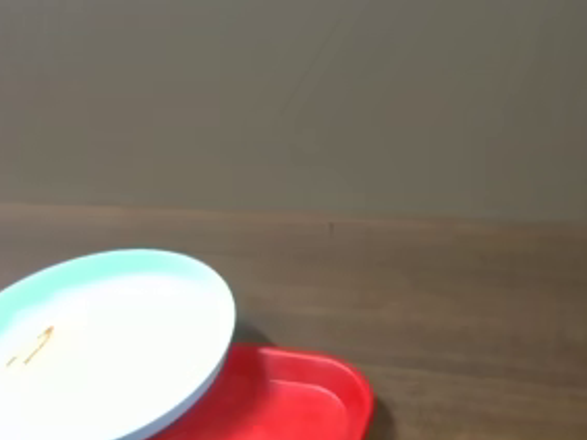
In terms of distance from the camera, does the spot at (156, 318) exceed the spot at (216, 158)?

nope

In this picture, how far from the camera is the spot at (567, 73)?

535 mm

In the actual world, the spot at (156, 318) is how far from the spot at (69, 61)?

315 mm

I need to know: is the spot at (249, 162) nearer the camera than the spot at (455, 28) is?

nope

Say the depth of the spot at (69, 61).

657 mm

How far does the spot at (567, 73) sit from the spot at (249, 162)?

296 mm

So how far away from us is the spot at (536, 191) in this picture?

584 mm

